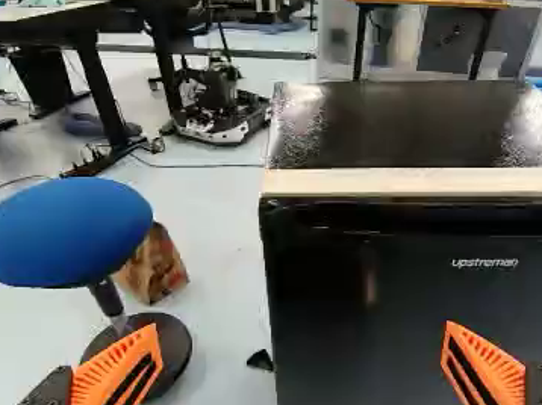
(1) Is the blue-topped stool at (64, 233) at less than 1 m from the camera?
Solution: Yep.
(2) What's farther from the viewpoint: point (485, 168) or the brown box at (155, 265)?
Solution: brown box at (155, 265)
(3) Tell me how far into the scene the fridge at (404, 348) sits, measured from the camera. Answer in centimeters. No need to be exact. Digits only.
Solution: 45
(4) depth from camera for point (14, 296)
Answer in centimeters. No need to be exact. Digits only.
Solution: 137
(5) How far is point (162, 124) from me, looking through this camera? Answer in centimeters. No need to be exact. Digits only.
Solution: 270
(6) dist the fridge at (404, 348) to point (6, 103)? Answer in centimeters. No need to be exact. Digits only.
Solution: 384
